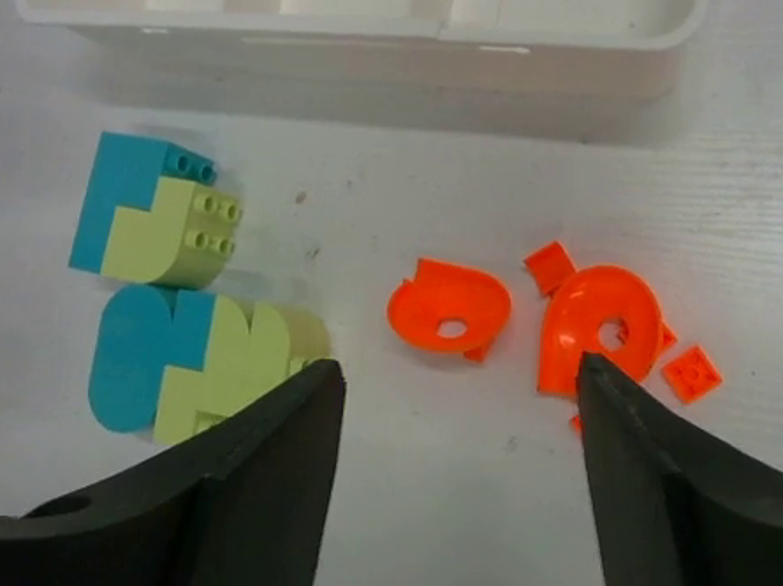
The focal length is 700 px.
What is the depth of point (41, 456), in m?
0.339
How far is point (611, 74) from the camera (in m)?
0.248
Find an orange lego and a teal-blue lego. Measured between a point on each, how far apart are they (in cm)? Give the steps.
Orange lego: pixel (694, 377), depth ≈ 25.5 cm
Teal-blue lego: pixel (153, 328), depth ≈ 29.1 cm
Gap across the image ≈ 21.7 cm
Depth gap = 29.1 - 25.5 = 3.6 cm
Total distance = sqrt(gap across the image^2 + depth gap^2) = sqrt(21.7^2 + 3.6^2) = 22.0 cm
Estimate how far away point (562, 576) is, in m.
0.262
